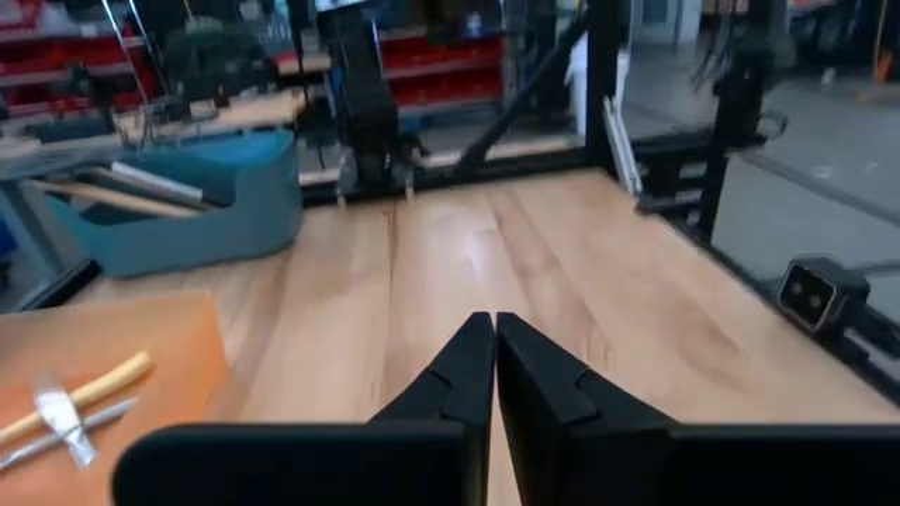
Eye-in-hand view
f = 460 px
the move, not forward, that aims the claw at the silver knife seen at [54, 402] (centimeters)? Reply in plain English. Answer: The gripper is lined up with the silver knife seen at [54, 402] once it moves 33.2 centimetres left and 17.8 centimetres down.
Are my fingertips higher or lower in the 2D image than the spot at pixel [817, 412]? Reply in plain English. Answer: The fingertips are higher in the 2D image.
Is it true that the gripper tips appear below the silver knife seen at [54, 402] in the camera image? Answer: No.
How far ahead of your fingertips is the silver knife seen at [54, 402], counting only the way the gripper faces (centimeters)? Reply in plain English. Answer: Counting only the direction the gripper points, the silver knife seen at [54, 402] is ahead of the jaw tips by 20.2 centimetres.
